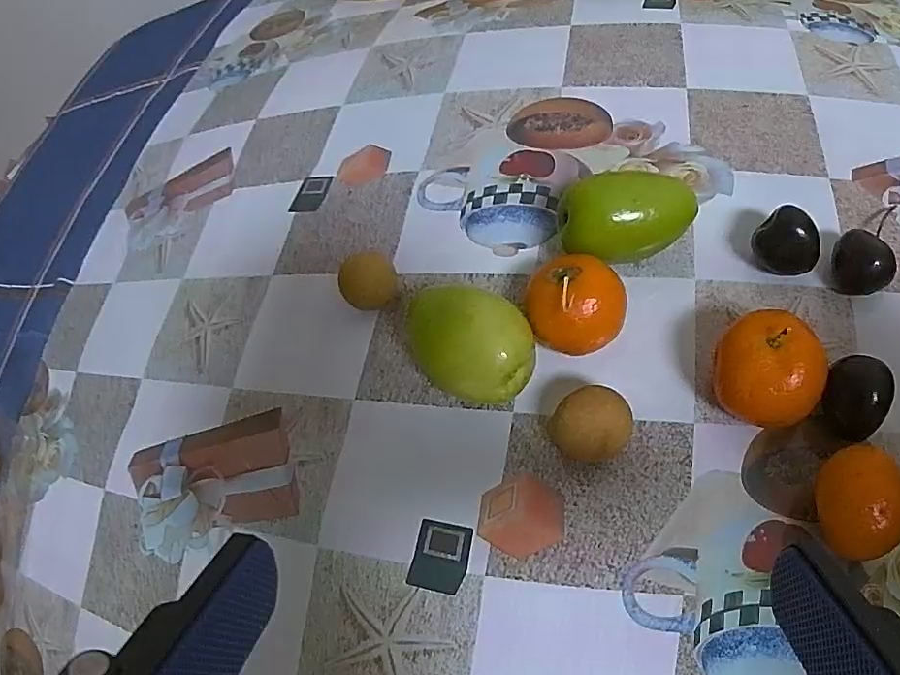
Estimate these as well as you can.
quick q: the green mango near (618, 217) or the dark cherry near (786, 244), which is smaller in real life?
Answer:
the dark cherry
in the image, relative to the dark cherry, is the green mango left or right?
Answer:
left
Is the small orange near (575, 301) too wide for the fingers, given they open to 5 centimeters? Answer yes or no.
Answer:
no
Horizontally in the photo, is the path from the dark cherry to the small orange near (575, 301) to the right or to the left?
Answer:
left
